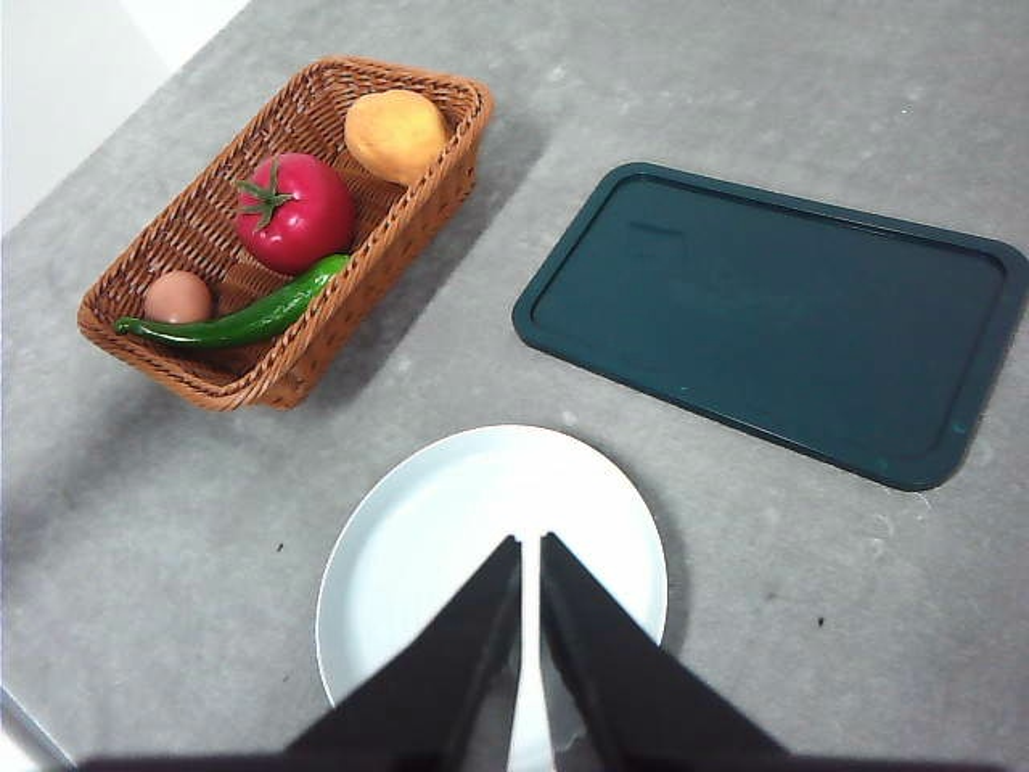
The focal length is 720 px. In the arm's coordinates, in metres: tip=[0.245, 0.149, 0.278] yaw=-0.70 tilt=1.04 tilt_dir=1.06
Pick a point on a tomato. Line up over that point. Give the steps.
Tomato: at (298, 214)
Going straight down, the gripper lands: below the picture
Offset right in the picture ≈ -0.212 m
Offset up in the picture ≈ 0.333 m
Picture right, in the arm's axes = (cos(yaw), sin(yaw)) = (cos(-0.70), sin(-0.70)) = (0.765, -0.644)
Picture up, in the arm's axes = (-sin(yaw), cos(yaw)) = (0.644, 0.765)
Move = offset right * picture right + offset up * picture up = -0.212 * (0.765, -0.644) + 0.333 * (0.644, 0.765) = (0.052, 0.391) m
Goal = tip + move = (0.245, 0.149) + (0.052, 0.391) = (0.297, 0.540) m
Distance to move = sqrt(0.052^2 + 0.391^2) = 0.394 m
Lined up before the move (within 0.02 m)? 0.394 >= 0.02, so no
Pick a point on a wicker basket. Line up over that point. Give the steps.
Wicker basket: at (436, 169)
Going straight down, the gripper lands: below the picture
Offset right in the picture ≈ -0.114 m
Offset up in the picture ≈ 0.348 m
Picture right, in the arm's axes = (cos(yaw), sin(yaw)) = (cos(-0.70), sin(-0.70)) = (0.765, -0.644)
Picture up, in the arm's axes = (-sin(yaw), cos(yaw)) = (0.644, 0.765)
Move = offset right * picture right + offset up * picture up = -0.114 * (0.765, -0.644) + 0.348 * (0.644, 0.765) = (0.137, 0.340) m
Goal = tip + move = (0.245, 0.149) + (0.137, 0.340) = (0.382, 0.489) m
Distance to move = sqrt(0.137^2 + 0.340^2) = 0.367 m
Lined up before the move (within 0.02 m)? 0.367 >= 0.02, so no
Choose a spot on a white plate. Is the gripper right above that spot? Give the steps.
White plate: at (436, 549)
Going straight down, the gripper lands: below the picture
Offset right in the picture ≈ -0.126 m
Offset up in the picture ≈ 0.115 m
Picture right, in the arm's axes = (cos(yaw), sin(yaw)) = (cos(-0.70), sin(-0.70)) = (0.765, -0.644)
Picture up, in the arm's axes = (-sin(yaw), cos(yaw)) = (0.644, 0.765)
Move = offset right * picture right + offset up * picture up = -0.126 * (0.765, -0.644) + 0.115 * (0.644, 0.765) = (-0.022, 0.169) m
Goal = tip + move = (0.245, 0.149) + (-0.022, 0.169) = (0.223, 0.318) m
Distance to move = sqrt((-0.022)^2 + 0.169^2) = 0.170 m
Lined up (within 0.02 m)? 0.170 >= 0.02, so no
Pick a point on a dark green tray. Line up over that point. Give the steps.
Dark green tray: at (780, 322)
Going straight down, the gripper lands: below the picture
Offset right in the picture ≈ 0.080 m
Offset up in the picture ≈ 0.232 m
Picture right, in the arm's axes = (cos(yaw), sin(yaw)) = (cos(-0.70), sin(-0.70)) = (0.765, -0.644)
Picture up, in the arm's axes = (-sin(yaw), cos(yaw)) = (0.644, 0.765)
Move = offset right * picture right + offset up * picture up = 0.080 * (0.765, -0.644) + 0.232 * (0.644, 0.765) = (0.211, 0.126) m
Goal = tip + move = (0.245, 0.149) + (0.211, 0.126) = (0.456, 0.275) m
Distance to move = sqrt(0.211^2 + 0.126^2) = 0.246 m
Lined up before the move (within 0.02 m)? 0.246 >= 0.02, so no
